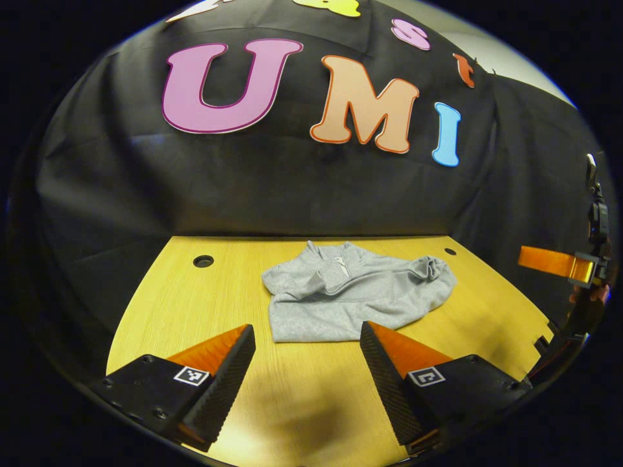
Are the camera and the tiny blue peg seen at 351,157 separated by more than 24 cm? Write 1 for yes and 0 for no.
Not in frame

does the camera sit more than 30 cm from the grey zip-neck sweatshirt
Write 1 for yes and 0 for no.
1

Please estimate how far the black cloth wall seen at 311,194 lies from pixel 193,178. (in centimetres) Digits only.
31.2

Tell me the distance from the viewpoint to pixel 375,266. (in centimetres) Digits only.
48.8

